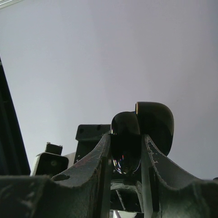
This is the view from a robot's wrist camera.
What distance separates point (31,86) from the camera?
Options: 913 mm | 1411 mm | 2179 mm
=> 913 mm
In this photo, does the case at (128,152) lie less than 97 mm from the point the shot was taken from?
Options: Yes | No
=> No
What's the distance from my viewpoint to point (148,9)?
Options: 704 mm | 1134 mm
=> 704 mm
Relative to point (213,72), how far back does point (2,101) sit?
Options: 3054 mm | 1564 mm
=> 1564 mm
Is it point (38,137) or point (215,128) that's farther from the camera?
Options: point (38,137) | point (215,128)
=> point (38,137)
